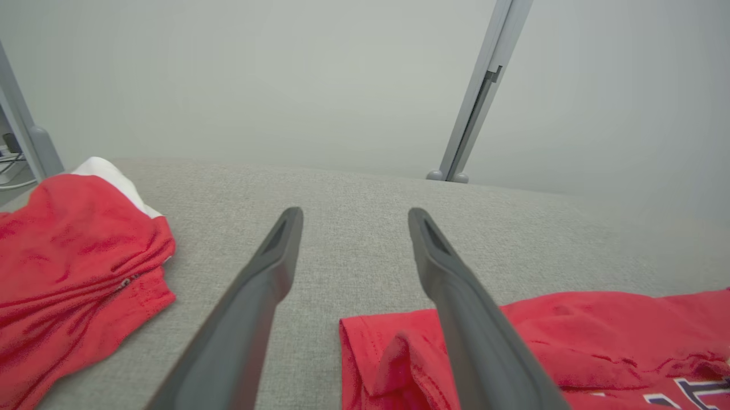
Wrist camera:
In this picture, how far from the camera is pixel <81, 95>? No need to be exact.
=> 58 centimetres
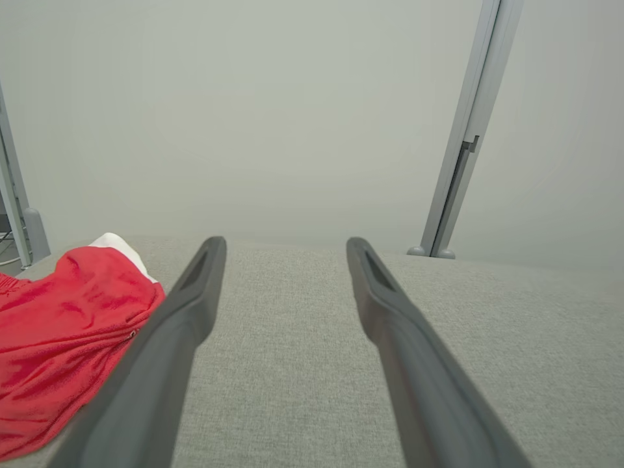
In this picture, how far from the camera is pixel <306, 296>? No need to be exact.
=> 34 centimetres
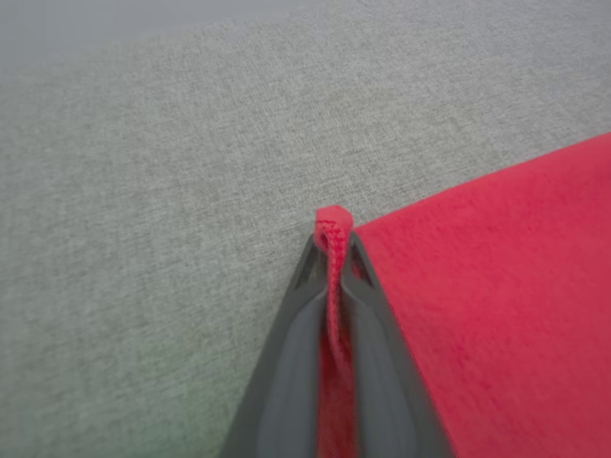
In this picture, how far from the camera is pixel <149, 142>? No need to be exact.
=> 13 centimetres
